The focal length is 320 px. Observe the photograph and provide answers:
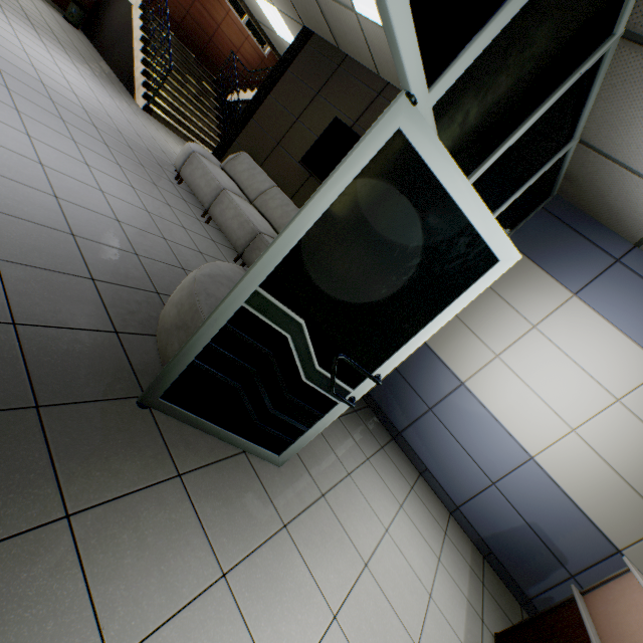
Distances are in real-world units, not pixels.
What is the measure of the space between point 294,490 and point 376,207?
1.86 m

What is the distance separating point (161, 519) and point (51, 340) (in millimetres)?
1081

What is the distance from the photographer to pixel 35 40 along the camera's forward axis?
5383mm

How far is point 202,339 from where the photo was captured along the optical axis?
5.41ft

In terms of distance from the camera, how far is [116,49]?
8.66 m

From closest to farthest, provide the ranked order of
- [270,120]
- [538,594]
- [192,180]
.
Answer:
[538,594]
[192,180]
[270,120]

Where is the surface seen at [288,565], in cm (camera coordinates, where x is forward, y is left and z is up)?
(173, 18, -131)

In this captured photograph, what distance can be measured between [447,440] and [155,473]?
3303 millimetres

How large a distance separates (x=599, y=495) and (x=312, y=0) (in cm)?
701

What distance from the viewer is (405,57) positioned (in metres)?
1.11

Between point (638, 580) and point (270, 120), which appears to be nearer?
point (638, 580)

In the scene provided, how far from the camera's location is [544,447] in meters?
3.40

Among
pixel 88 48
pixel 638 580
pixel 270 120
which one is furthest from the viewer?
pixel 88 48

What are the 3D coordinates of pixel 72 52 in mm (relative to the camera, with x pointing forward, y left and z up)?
(6688, 5172, 5590)

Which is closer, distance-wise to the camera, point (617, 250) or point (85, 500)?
point (85, 500)

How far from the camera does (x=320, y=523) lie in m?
2.12

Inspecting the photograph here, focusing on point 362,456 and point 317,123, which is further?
point 317,123

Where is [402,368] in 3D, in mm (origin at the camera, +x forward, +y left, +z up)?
(4164, -1048, -605)

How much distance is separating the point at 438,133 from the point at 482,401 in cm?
310

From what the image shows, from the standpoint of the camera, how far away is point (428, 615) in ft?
7.33

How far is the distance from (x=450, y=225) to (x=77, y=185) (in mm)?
3335

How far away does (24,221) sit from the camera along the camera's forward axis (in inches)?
85.2

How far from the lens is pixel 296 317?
5.49 feet
